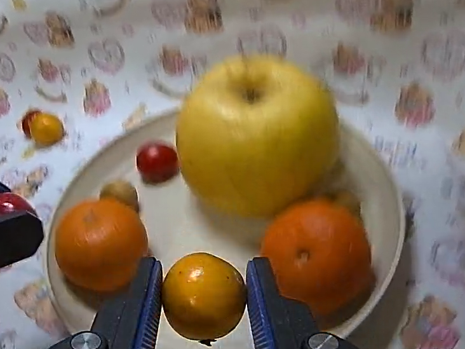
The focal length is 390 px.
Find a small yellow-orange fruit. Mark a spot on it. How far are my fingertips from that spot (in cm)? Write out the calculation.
Where the fingertips would meet: at (207, 275), depth ≈ 12.9 cm
Small yellow-orange fruit: at (204, 297), depth ≈ 11.1 cm
Forward = object depth − fingertip depth = 11.1 − 12.9 = -1.8 cm
Right of the fingertips ≈ -0.1 cm
Down from the fingertips ≈ 0.2 cm
Distance = √(forward² + right² + down²) = √((-1.8)² + (-0.1)² + 0.2²) = 1.8 cm
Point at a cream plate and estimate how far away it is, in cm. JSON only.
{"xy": [384, 197], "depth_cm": 19.2}
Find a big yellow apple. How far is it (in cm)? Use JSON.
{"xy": [258, 142], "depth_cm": 17.2}
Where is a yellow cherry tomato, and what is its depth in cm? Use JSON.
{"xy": [42, 126], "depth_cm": 31.8}
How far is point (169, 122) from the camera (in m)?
0.276
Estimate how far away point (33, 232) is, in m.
0.132
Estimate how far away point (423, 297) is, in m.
0.163
